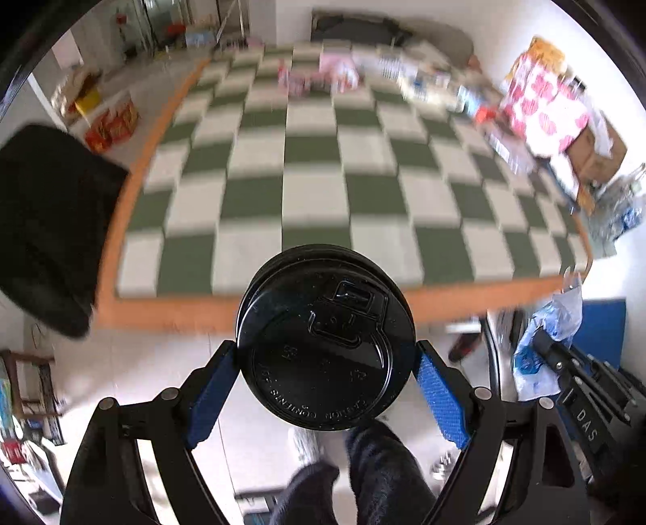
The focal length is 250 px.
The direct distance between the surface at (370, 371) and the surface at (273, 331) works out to 4.4 centimeters.
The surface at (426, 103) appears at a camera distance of 38.1 centimeters.
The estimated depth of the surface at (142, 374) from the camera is 82.5 centimeters.
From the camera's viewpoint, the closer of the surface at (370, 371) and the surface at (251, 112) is the surface at (370, 371).
